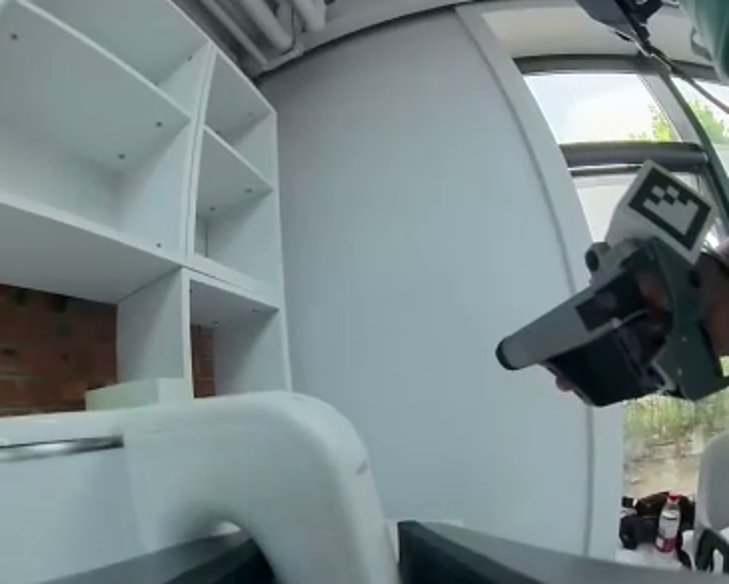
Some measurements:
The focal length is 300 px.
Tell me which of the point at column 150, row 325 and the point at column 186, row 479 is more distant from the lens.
From the camera's viewpoint, the farther of the point at column 150, row 325 and the point at column 186, row 479 is the point at column 150, row 325.

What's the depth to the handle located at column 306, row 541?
The handle located at column 306, row 541 has a depth from the camera of 6.6cm.

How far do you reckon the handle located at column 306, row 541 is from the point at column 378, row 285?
The handle located at column 306, row 541 and the point at column 378, row 285 are 94.5cm apart.

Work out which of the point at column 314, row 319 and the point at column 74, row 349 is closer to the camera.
Of the point at column 314, row 319 and the point at column 74, row 349, nearest the camera position is the point at column 74, row 349.

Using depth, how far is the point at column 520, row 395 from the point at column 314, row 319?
The distance separating the point at column 520, row 395 and the point at column 314, row 319 is roughly 70.3cm.

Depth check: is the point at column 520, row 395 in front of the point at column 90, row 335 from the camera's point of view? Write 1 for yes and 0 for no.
0

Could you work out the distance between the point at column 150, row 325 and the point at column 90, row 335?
Straight-line distance, the point at column 150, row 325 to the point at column 90, row 335: 22.2cm.

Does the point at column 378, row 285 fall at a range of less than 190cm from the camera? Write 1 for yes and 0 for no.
1

